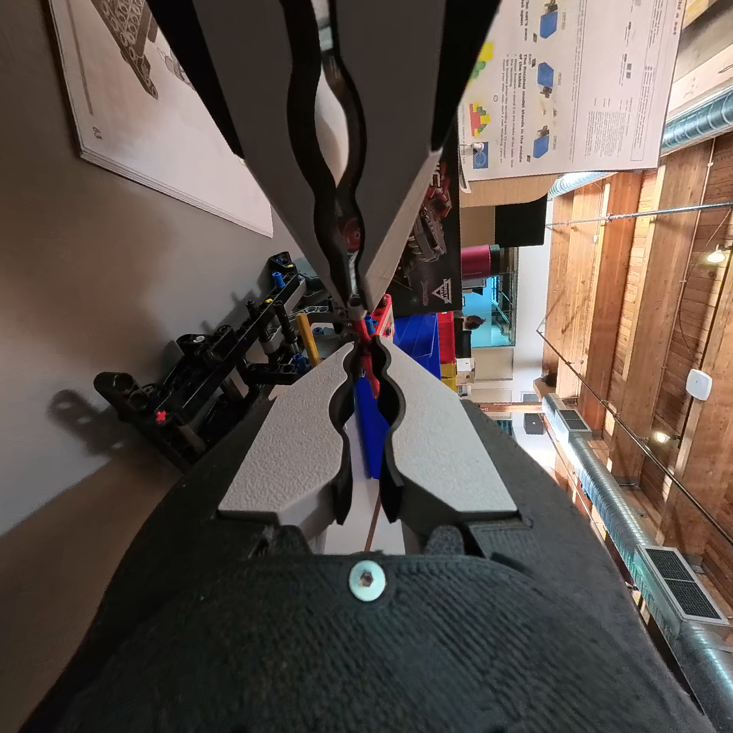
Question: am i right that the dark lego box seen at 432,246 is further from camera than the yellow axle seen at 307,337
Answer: yep

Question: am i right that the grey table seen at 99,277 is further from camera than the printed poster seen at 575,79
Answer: nope

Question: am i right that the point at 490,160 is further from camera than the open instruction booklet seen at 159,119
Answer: yep

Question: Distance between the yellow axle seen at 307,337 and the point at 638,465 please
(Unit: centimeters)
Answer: It comes to 615.2 cm.

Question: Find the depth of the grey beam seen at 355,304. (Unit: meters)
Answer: Close to 0.130 m.

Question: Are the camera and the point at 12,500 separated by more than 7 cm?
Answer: yep

